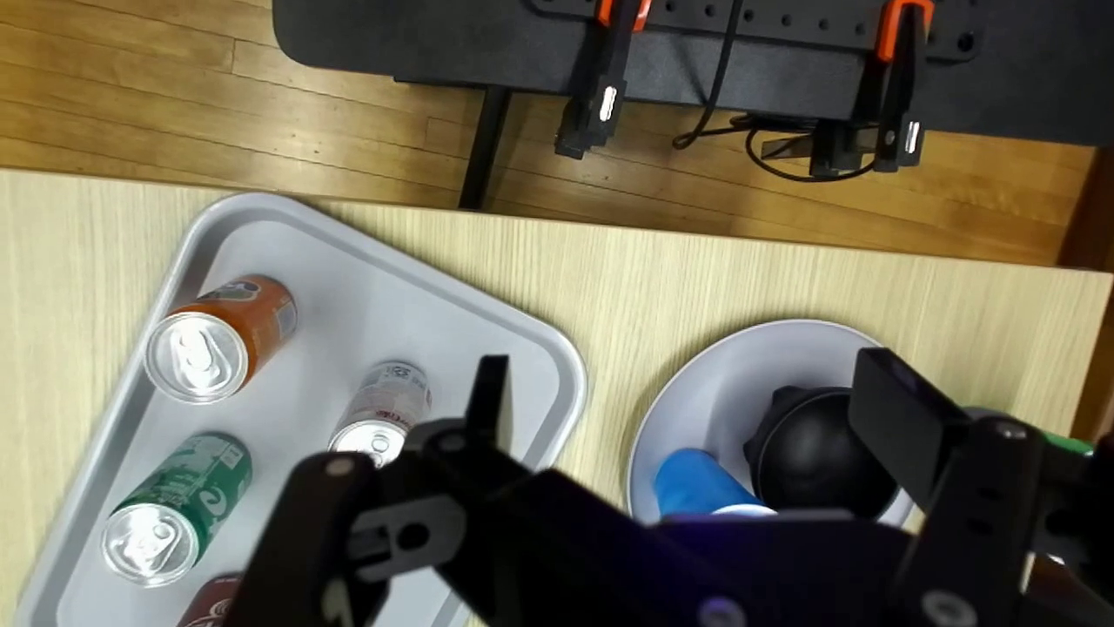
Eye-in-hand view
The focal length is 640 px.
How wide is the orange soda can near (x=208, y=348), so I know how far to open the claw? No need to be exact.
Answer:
5 centimeters
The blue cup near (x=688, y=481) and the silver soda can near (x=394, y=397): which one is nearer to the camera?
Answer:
the silver soda can
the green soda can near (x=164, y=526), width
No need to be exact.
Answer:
6 centimeters
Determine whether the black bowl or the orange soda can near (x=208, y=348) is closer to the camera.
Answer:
the orange soda can
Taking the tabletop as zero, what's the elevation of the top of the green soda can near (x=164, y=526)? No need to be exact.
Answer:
11 centimeters
